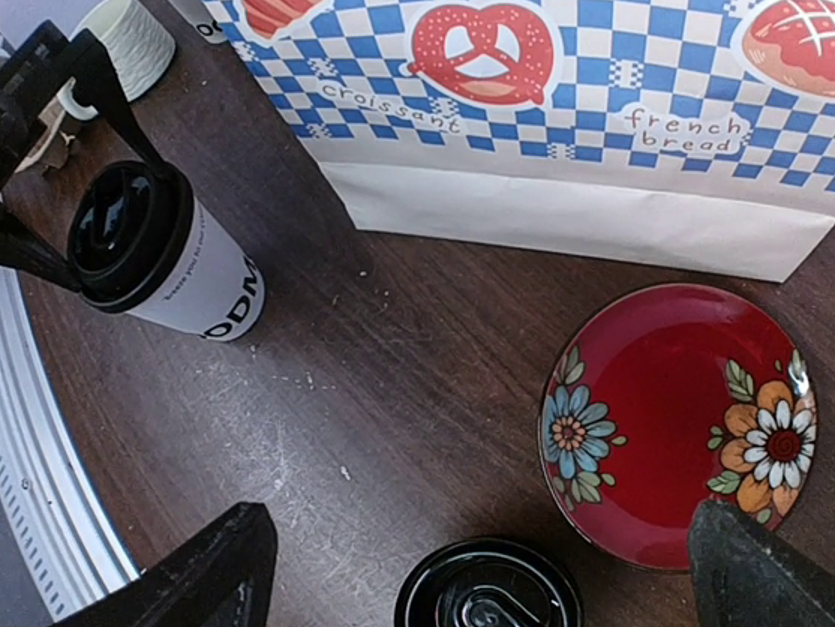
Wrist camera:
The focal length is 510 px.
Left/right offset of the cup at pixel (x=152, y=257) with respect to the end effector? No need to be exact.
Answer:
6 inches to the left
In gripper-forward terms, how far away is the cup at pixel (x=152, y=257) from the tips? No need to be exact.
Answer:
5 inches
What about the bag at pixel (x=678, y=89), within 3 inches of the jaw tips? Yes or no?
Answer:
No
